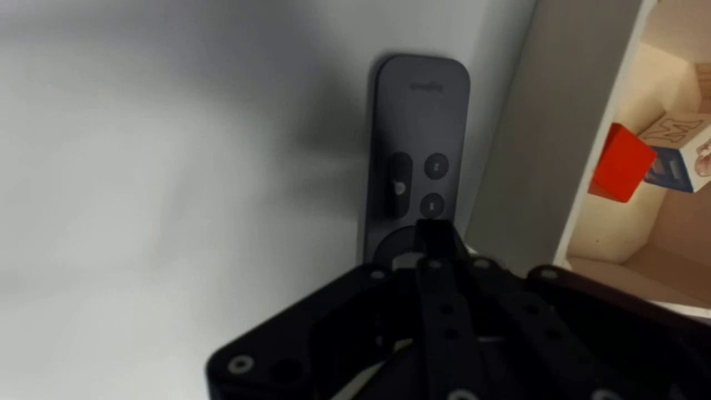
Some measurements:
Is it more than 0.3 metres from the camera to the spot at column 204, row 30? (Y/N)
N.
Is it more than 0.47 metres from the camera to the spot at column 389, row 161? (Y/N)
N.
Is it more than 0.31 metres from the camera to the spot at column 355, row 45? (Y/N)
N.
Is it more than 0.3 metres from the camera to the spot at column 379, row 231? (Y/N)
N.
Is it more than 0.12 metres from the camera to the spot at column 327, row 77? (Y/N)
Y.
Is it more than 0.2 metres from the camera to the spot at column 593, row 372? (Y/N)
N.
